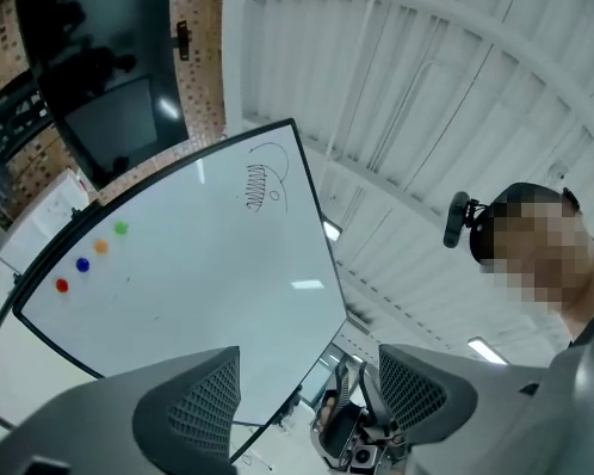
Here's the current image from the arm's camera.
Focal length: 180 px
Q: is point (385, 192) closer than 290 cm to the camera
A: Yes.
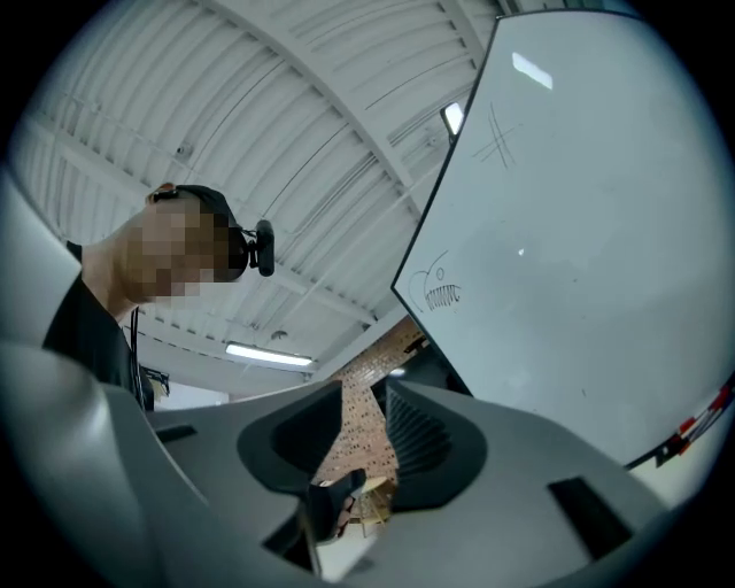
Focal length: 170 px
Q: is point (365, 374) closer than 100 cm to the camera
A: No.
